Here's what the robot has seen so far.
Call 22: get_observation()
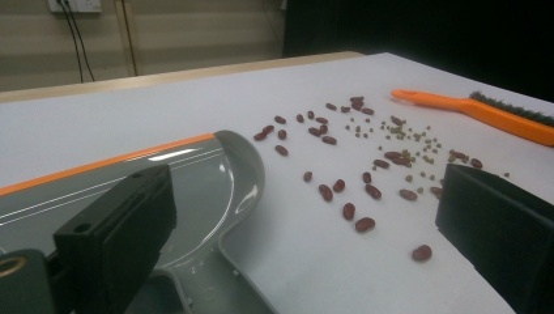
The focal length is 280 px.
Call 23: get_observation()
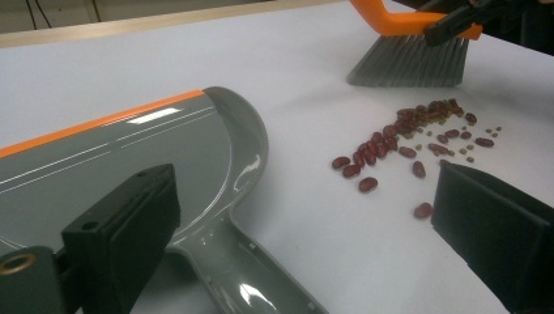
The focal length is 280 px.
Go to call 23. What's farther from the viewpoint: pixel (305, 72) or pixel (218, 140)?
pixel (305, 72)
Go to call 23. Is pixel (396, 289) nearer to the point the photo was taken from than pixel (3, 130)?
yes
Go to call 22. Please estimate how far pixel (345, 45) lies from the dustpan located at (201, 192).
about 144.1 cm
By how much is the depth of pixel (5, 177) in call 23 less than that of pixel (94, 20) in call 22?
99.8 cm
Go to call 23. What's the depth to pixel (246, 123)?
about 21.3 cm
